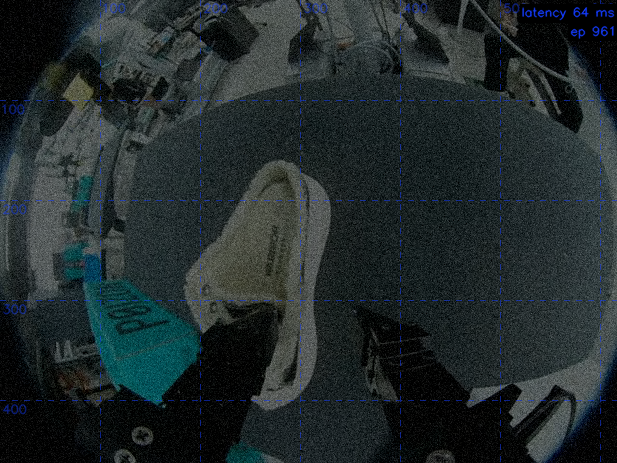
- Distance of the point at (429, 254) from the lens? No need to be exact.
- 17 cm
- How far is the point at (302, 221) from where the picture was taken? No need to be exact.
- 15 cm
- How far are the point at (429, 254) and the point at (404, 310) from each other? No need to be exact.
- 6 cm
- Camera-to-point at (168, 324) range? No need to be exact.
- 25 cm
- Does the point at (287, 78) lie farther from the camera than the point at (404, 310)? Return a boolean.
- true
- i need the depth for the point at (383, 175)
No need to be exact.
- 19 cm
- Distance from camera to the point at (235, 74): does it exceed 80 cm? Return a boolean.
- true
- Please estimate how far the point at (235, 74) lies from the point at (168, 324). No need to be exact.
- 202 cm
